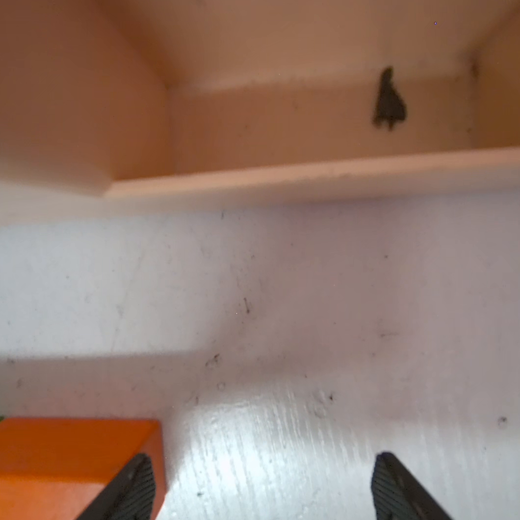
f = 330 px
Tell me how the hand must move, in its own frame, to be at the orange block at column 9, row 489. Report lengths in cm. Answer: left 7.6 centimetres, down 0.5 centimetres, back 0.2 centimetres
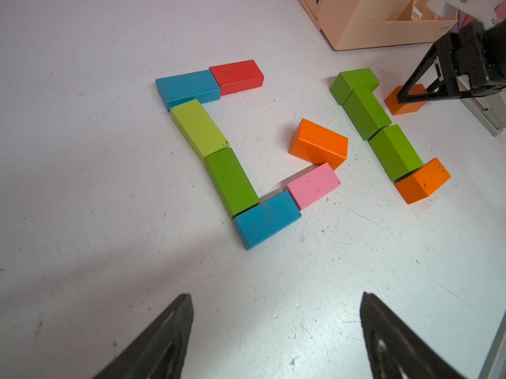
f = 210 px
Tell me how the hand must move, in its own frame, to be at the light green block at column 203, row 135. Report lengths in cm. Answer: left 7.1 centimetres, up 3.6 centimetres, forward 14.7 centimetres
